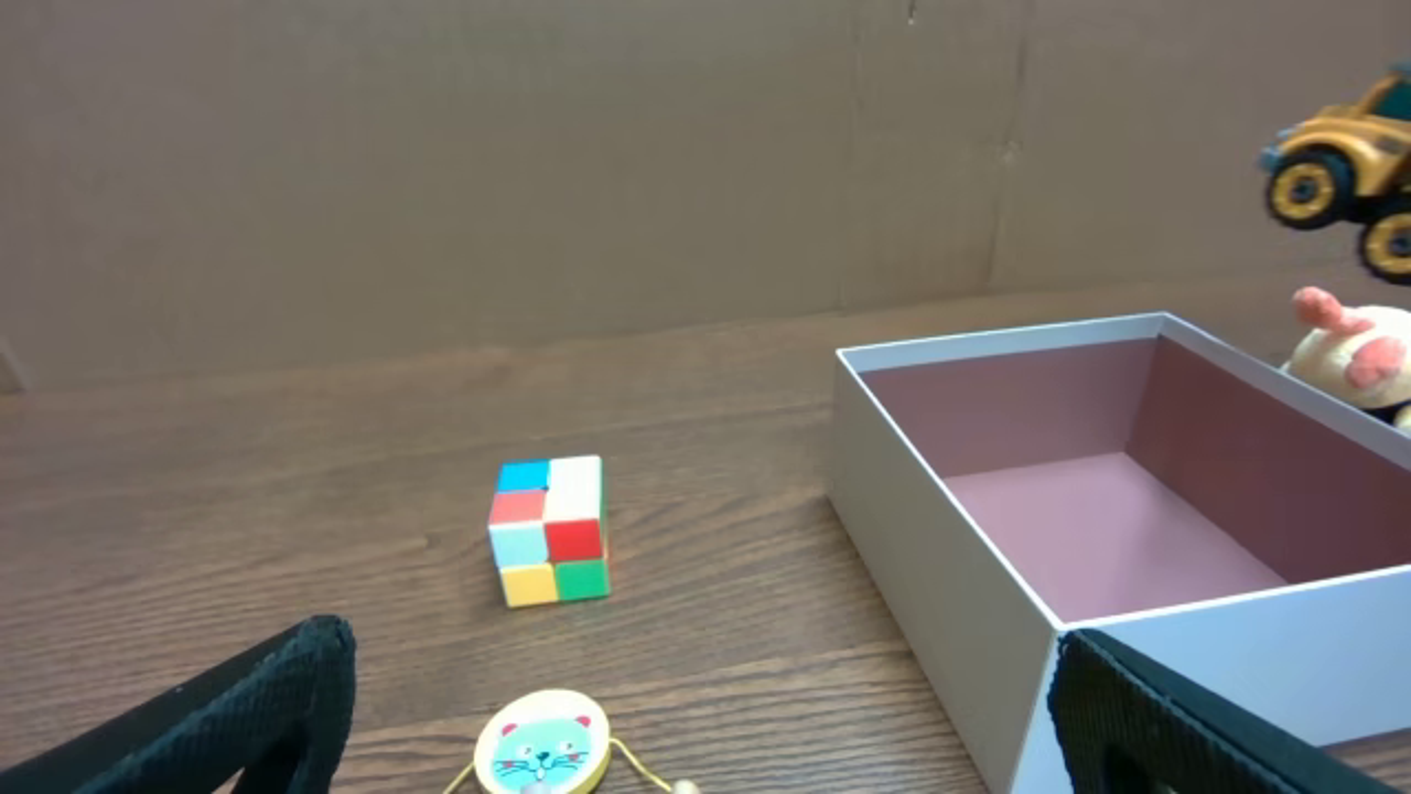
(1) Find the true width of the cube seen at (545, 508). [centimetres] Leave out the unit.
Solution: 5.0
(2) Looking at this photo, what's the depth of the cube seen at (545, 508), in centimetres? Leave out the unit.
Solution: 32.2
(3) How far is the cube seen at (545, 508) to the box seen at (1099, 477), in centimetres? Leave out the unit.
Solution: 31.1
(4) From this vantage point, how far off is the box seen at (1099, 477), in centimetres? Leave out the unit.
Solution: 41.1
